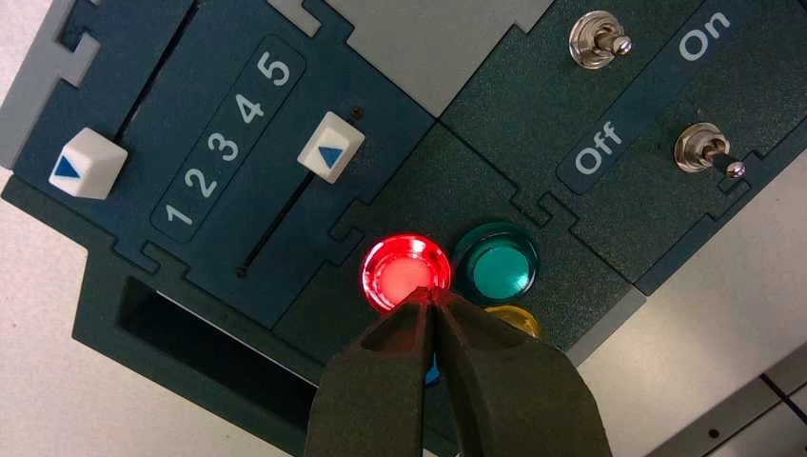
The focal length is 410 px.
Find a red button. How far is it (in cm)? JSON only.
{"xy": [404, 264], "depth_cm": 14.6}
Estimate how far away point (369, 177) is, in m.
0.141
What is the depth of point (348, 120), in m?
0.134
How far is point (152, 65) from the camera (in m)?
0.126
